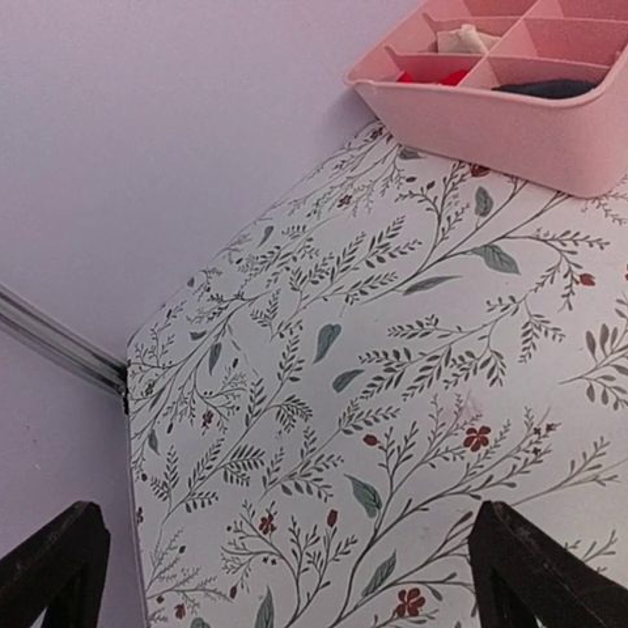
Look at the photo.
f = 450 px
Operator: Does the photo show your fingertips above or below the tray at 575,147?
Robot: The fingertips appear below the tray at 575,147 in the photo.
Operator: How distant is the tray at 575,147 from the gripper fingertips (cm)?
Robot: I'd put it at 23.3 centimeters.
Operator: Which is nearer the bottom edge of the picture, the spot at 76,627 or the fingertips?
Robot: The spot at 76,627 is closer to the bottom edge than the fingertips.
